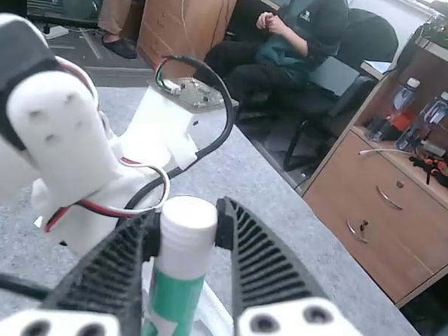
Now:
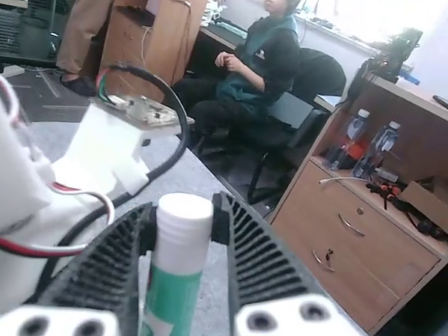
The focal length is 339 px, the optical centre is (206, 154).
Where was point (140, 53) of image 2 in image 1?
[180, 14]
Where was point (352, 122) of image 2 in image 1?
[400, 91]
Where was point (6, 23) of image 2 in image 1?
out of view
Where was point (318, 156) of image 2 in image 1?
[360, 126]
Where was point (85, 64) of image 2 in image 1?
[126, 25]
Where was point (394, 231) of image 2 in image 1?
[434, 207]
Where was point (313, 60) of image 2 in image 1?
[363, 22]
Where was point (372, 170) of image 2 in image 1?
[418, 143]
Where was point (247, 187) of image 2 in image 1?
[283, 154]
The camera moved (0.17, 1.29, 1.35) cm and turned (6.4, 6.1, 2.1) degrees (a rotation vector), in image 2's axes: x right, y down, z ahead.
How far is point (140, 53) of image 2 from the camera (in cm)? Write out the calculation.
Same point in image 1: (180, 14)
Lens distortion: small
With the camera's turn undone = (180, 14) rotated by (-6.4, -6.1, -2.1) degrees = (141, 57)
Parallax in y = 57 - 53 = 4 px, too small to triangulate
Estimated depth ~ 166.4 cm
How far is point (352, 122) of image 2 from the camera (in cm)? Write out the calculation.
Same point in image 1: (400, 91)
Lens distortion: small
With the camera's turn undone = (400, 91) rotated by (-6.4, -6.1, -2.1) degrees = (351, 126)
Parallax in y = 126 - 122 = 4 px, too small to triangulate
Estimated depth ~ 104.8 cm
